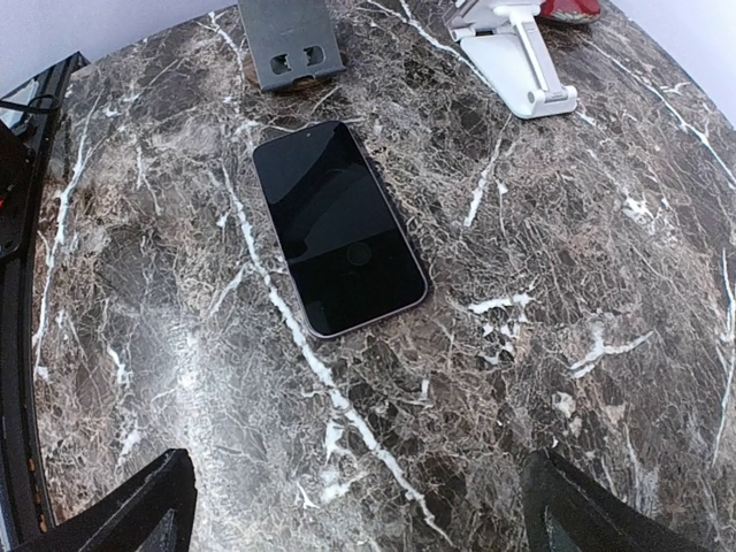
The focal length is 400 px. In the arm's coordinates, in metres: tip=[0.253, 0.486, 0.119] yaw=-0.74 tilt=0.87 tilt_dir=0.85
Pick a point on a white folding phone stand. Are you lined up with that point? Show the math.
White folding phone stand: pixel (518, 52)
Going straight down, the gripper lands at: (364, 460)
Offset right in the image: about 0.136 m
Offset up in the image: about 0.299 m
Image right, in the arm's axes = (cos(yaw), sin(yaw)) = (cos(-0.74), sin(-0.74)) = (0.738, -0.674)
Image up, in the arm's axes = (-sin(yaw), cos(yaw)) = (0.674, 0.738)
Move = offset right * image right + offset up * image up = 0.136 * (0.738, -0.674) + 0.299 * (0.674, 0.738) = (0.302, 0.129) m
Goal = tip + move = (0.253, 0.486) + (0.302, 0.129) = (0.555, 0.615) m
Distance to move = sqrt(0.302^2 + 0.129^2) = 0.328 m
Lined up (within 0.02 m)? 0.328 >= 0.02, so no
